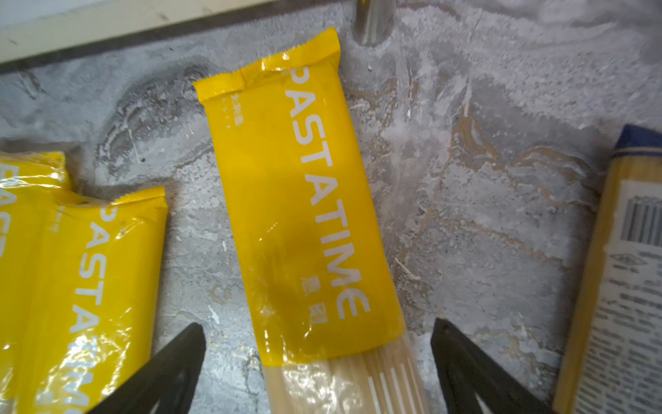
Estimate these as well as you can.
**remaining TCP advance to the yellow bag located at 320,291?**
Roughly 21 millimetres.

